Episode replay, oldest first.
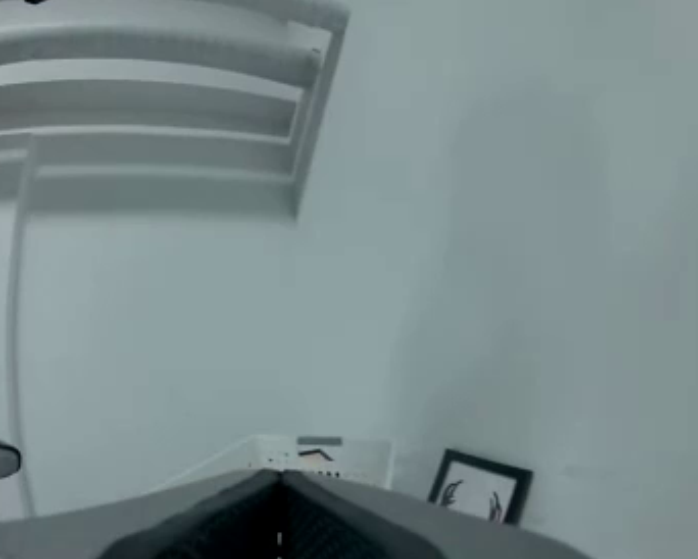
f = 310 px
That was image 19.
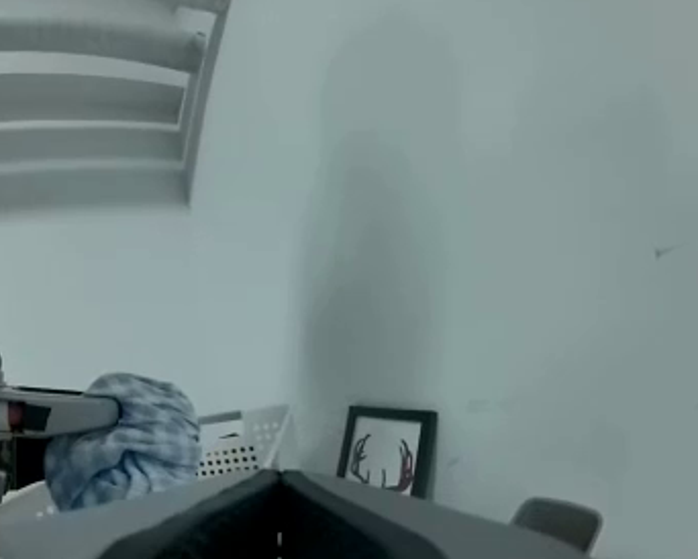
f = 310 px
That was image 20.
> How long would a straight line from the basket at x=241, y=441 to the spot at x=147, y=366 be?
0.565 metres
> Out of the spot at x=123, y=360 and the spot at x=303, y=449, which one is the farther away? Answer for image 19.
The spot at x=123, y=360
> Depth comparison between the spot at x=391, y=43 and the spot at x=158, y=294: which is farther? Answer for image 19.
The spot at x=158, y=294
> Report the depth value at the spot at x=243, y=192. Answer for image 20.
0.716 metres
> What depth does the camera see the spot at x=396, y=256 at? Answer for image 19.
0.667 metres
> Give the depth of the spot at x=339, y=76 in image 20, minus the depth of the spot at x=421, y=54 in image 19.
-0.102 metres
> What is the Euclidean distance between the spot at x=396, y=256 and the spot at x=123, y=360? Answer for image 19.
0.803 metres
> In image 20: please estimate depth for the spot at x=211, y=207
0.860 metres
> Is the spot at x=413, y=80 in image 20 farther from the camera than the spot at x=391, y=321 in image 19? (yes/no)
No
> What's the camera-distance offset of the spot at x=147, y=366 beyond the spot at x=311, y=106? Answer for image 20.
0.245 metres
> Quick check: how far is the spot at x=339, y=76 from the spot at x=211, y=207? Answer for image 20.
0.564 metres
